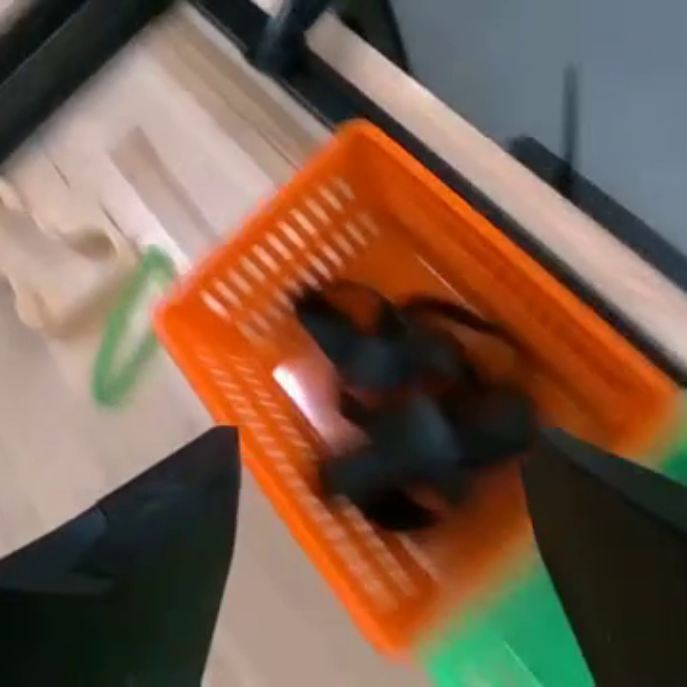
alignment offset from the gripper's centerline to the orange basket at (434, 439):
right 0.025 m / down 0.052 m
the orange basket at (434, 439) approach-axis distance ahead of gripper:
0.097 m
